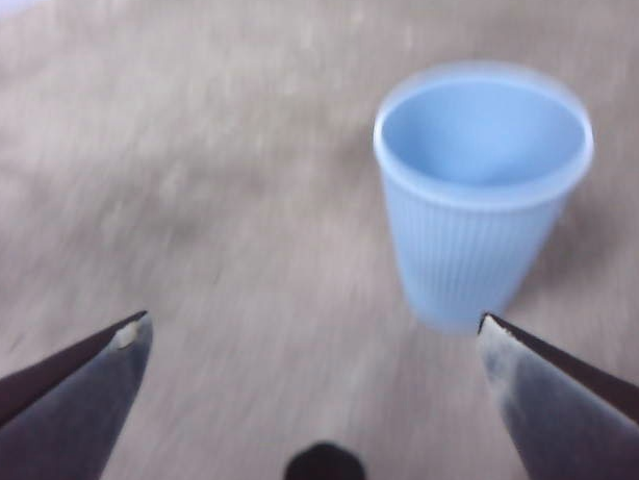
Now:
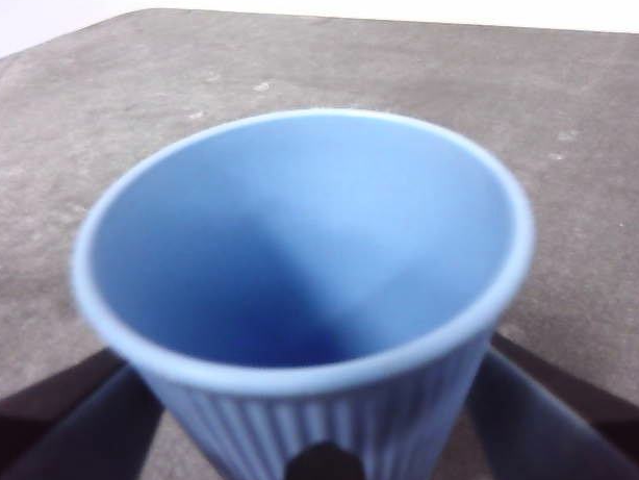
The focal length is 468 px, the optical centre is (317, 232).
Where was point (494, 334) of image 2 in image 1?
on the gripper
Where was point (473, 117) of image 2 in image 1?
[545, 50]
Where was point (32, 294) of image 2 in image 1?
[228, 181]
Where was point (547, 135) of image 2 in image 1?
[606, 68]
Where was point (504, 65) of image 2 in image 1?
[572, 1]
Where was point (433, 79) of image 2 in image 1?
[509, 13]
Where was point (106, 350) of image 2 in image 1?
on the gripper
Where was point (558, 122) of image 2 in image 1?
[615, 56]
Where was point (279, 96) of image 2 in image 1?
[374, 27]
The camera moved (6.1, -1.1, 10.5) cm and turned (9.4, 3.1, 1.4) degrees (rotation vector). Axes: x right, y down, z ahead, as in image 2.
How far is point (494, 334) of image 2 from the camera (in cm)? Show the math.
Match in image 1: it moves with the camera, so can't triangulate
Depth by eye ≈ 11.5 cm
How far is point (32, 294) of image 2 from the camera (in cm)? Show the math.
Match in image 1: (228, 181)
Lens distortion: small
Corrected for the turn = (228, 181) rotated by (-9.4, -3.1, -1.4) degrees = (202, 260)
Shift in x = 202 - 32 = 170 px
Pixels from centre = 202 - 317 = -115 px
Depth = (focal length × move right - pixels from centre × move ahead) / shift = (468 × 6.1 - (-115) × 10.5) / 170 = (2854.8 - (-1207.5)) / 170 = 4062.3 / 170 = 23.9 cm
